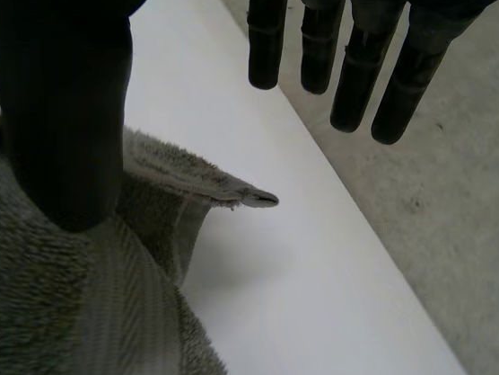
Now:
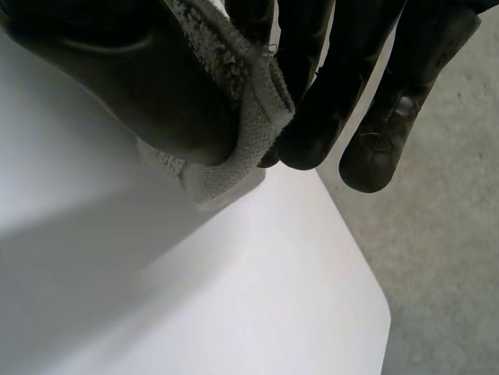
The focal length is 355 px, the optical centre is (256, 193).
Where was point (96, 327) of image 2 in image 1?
out of view
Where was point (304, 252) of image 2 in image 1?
out of view
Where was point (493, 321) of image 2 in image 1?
out of view
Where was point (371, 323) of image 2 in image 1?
out of view
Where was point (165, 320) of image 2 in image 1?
out of view
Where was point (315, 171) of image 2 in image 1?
[426, 313]
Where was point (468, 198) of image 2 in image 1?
out of view
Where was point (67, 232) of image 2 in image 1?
out of view
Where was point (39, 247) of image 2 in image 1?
out of view
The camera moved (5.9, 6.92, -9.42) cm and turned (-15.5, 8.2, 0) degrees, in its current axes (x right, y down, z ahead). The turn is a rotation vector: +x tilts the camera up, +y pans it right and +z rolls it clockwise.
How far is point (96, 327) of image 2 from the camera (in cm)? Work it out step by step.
Match in image 1: out of view, so can't triangulate
Estimated depth ≈ 22.9 cm
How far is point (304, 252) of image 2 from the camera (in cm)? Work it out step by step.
Match in image 1: out of view, so can't triangulate
Estimated depth ≈ 48.6 cm
